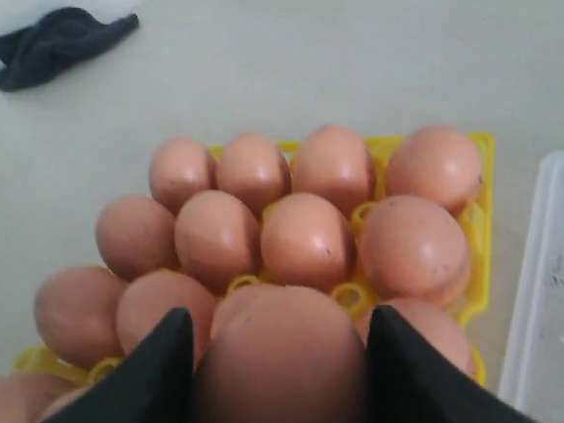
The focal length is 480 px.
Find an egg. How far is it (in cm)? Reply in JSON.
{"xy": [281, 390], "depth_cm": 9.7}
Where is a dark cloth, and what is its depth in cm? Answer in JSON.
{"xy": [56, 39], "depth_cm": 63.8}
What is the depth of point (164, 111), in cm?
48.2
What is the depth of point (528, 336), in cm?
16.5
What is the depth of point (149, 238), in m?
0.24
